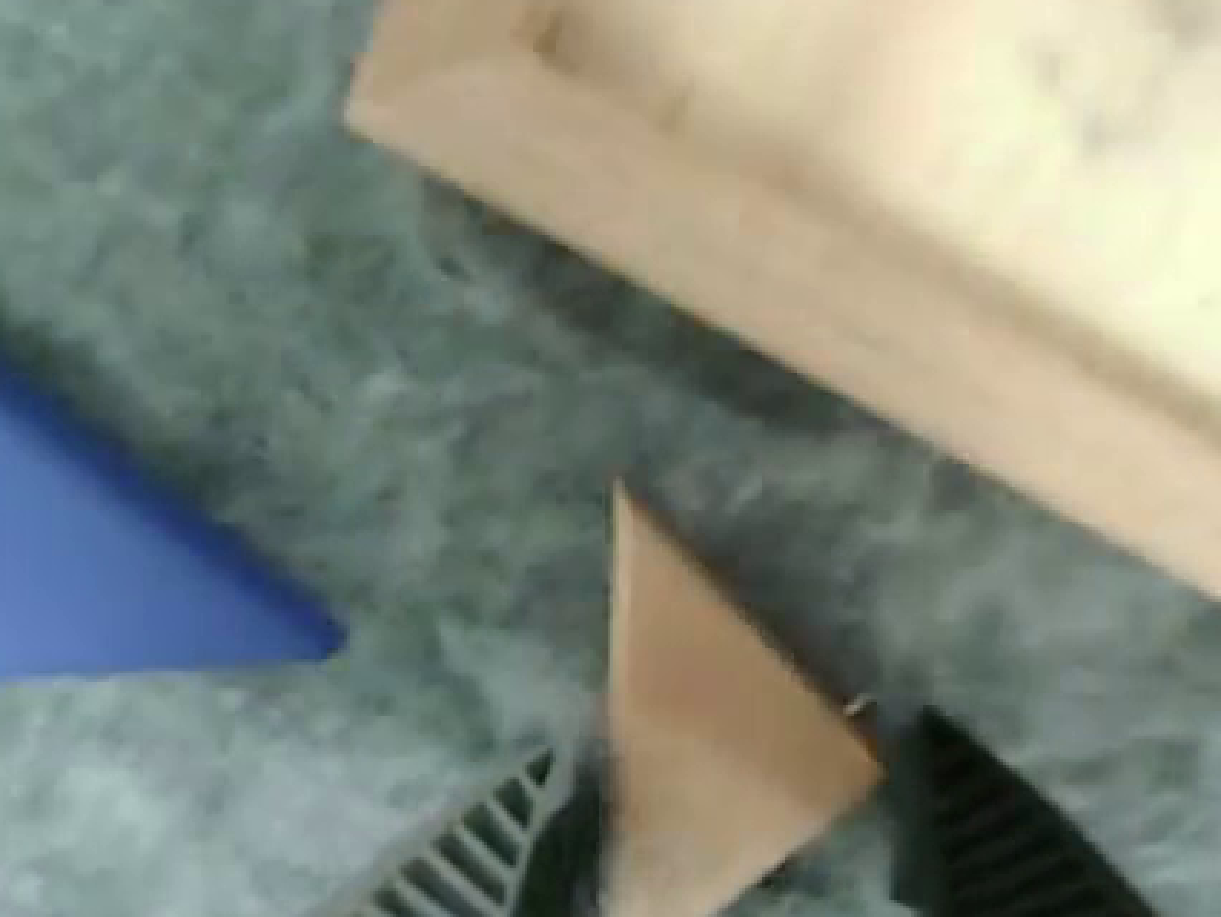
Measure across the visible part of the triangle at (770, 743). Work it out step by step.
Real size ~ 2.3 cm
Endpoints: (608, 737), (871, 747)
Size in the image = sqrt((871 - 608)**2 + (747 - 737)**2) = 263 px
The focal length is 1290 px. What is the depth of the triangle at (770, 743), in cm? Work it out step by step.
Depth = focal length * real size / size in the image = 1290 * 2.3 / 263 = 11.3 cm
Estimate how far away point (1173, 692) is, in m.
0.119
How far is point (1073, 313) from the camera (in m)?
0.103
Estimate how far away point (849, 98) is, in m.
0.099
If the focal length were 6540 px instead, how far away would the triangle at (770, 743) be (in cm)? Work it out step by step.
Depth = focal length * real size / size in the image = 6540 * 2.3 / 263 = 57.2 cm
